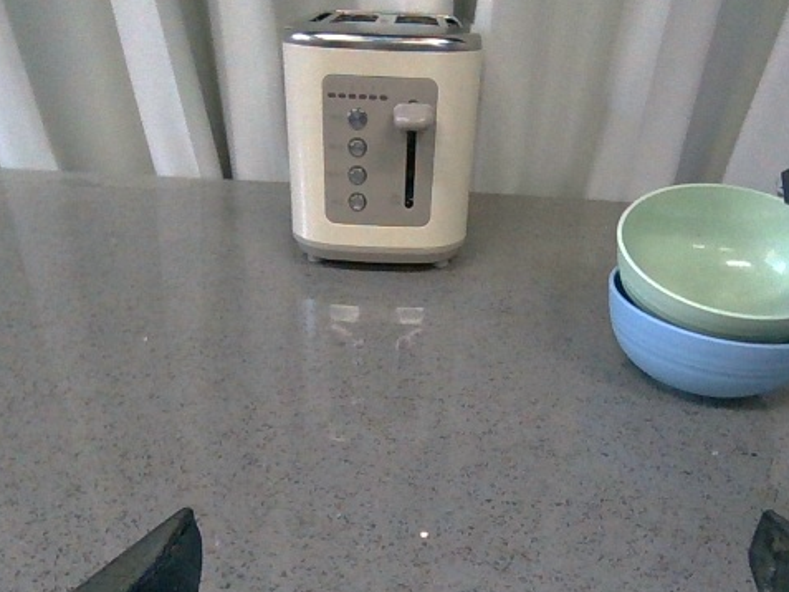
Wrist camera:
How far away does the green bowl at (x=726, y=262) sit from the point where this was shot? 17.7 inches
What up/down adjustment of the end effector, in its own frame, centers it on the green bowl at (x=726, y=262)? down 3.0 inches
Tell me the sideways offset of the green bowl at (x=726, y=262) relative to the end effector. right 8.3 inches
